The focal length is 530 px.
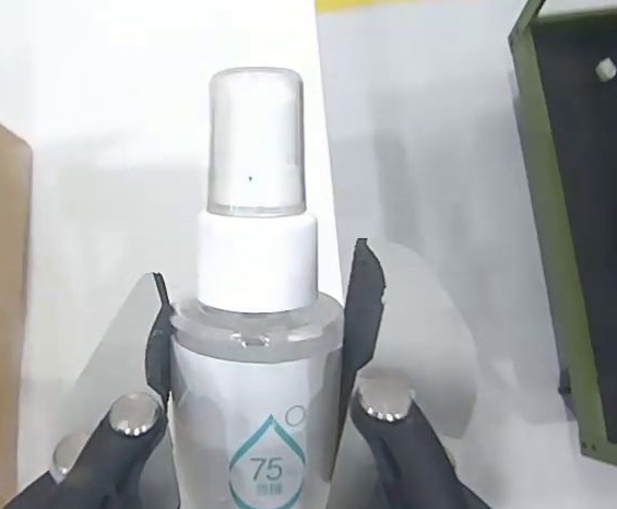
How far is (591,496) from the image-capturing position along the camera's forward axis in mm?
837

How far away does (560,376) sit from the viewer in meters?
0.880

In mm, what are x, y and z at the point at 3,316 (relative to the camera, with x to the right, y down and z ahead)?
(-179, 35, 288)

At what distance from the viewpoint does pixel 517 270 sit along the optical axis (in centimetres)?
92.6

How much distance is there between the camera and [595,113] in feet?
2.745

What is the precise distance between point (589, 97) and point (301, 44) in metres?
0.677

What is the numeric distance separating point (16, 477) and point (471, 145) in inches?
35.05

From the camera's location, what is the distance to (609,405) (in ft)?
2.414

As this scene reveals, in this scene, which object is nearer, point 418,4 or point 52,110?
point 52,110

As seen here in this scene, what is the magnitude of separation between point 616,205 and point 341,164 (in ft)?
1.464

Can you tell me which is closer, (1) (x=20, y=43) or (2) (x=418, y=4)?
(1) (x=20, y=43)

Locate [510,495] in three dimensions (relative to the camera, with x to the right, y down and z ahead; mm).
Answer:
(323, 390, 842)

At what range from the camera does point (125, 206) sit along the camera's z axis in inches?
12.58

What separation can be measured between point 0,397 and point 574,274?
2.409 ft

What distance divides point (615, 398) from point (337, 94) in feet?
2.225

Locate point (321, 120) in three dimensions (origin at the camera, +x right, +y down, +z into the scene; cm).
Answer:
(0.5, -8.1, 32.6)

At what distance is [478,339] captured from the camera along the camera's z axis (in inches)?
35.58

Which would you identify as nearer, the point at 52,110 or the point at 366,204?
the point at 52,110

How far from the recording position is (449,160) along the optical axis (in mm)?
972

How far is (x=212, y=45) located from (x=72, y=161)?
11.7 centimetres

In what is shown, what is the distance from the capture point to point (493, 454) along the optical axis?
858 millimetres
